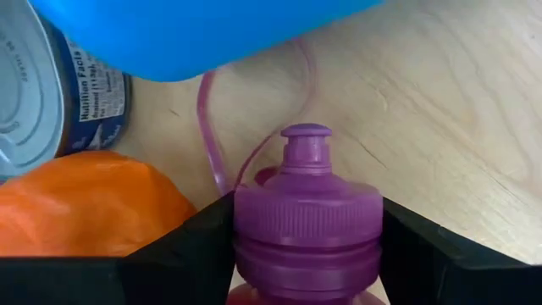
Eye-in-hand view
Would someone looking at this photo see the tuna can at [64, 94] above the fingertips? yes
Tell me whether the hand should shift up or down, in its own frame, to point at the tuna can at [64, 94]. up
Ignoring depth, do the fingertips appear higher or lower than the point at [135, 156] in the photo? lower
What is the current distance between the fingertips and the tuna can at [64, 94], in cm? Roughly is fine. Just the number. 10
